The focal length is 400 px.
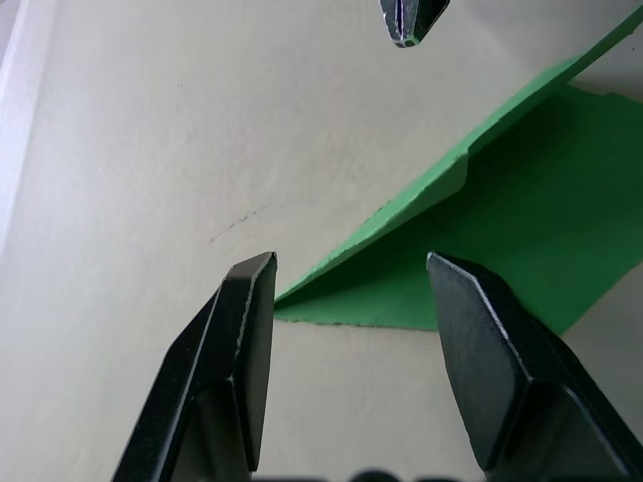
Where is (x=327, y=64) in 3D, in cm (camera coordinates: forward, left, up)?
(19.9, -0.3, 8.8)

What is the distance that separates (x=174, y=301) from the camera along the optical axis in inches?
6.59

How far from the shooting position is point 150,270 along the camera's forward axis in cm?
17.8

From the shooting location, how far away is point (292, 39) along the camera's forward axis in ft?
0.713

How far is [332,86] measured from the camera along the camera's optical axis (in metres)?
0.191

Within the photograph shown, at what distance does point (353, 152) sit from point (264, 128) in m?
0.048

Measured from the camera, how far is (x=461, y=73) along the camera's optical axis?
0.573 ft

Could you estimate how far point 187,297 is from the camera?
167mm

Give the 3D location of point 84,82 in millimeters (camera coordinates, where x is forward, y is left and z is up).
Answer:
(276, 167, 110)

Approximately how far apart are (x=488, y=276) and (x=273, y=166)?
12.5 centimetres

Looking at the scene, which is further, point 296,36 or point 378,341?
point 296,36

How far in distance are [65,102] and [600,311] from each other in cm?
32.0

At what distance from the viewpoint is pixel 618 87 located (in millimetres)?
141

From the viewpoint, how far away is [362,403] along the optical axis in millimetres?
123

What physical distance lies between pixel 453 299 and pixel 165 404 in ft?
0.190

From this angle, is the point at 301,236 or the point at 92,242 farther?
the point at 92,242

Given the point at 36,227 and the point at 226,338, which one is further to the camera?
the point at 36,227

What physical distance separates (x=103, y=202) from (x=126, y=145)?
3.7 cm

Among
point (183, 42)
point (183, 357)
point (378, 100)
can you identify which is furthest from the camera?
point (183, 42)

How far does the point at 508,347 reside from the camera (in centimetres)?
6.2

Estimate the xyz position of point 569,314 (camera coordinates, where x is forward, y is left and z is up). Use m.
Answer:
(0.115, -0.073, -0.022)

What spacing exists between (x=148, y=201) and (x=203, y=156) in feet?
0.115

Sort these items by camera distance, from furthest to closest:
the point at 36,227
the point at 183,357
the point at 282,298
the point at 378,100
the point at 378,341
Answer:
the point at 36,227 → the point at 378,100 → the point at 282,298 → the point at 378,341 → the point at 183,357
